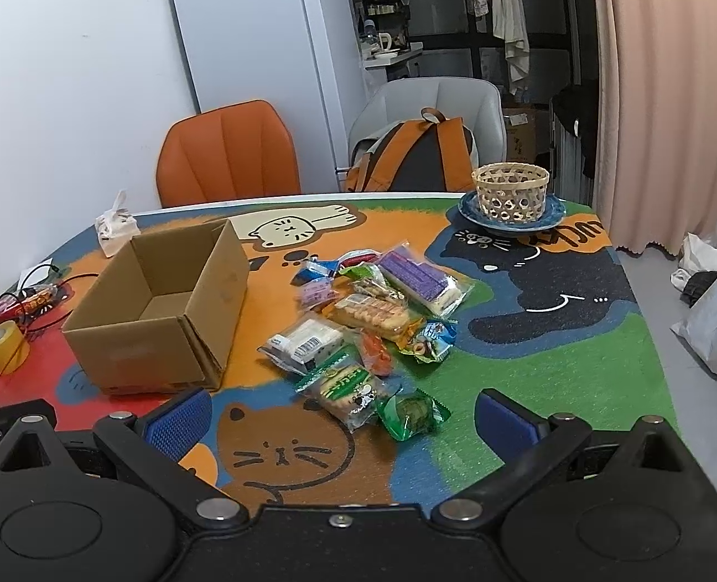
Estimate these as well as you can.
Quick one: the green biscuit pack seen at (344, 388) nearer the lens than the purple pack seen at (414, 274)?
yes
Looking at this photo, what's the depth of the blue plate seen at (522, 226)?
Roughly 20.5 inches.
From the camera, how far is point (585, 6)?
Maybe 82.9 inches.
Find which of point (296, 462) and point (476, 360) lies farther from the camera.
That's point (476, 360).
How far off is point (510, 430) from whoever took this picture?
Close to 4.1 inches.
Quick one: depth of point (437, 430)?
About 12.7 inches from the camera.
